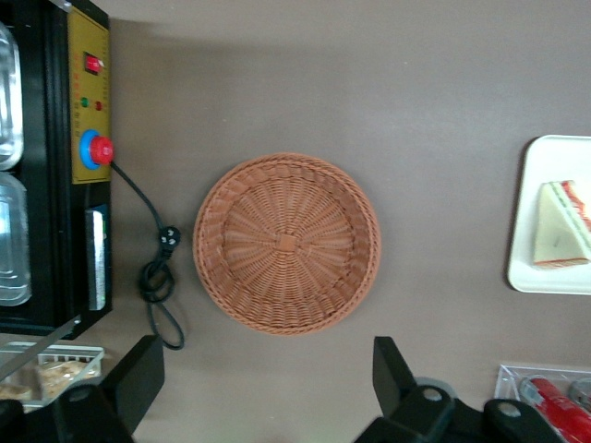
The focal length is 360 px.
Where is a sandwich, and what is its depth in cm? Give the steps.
Position in the image: (561, 226)
Opposite edges: (561, 181), (561, 267)
Span in the image = 267 - 181 = 86 px
Real span ≈ 14.2 cm
Distance = focal length * real span / span in the image = 360 * 14.2 / 86 = 59.4 cm
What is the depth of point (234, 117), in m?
0.579
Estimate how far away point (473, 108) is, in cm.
57.1
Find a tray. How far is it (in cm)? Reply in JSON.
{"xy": [547, 277], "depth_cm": 61.7}
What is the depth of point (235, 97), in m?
0.573
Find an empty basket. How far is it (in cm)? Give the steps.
Position in the image: (285, 243)
Opposite edges: (193, 244), (379, 244)
Span in the image = 379 - 193 = 186 px
Real span ≈ 29.1 cm
Distance = focal length * real span / span in the image = 360 * 29.1 / 186 = 56.3 cm
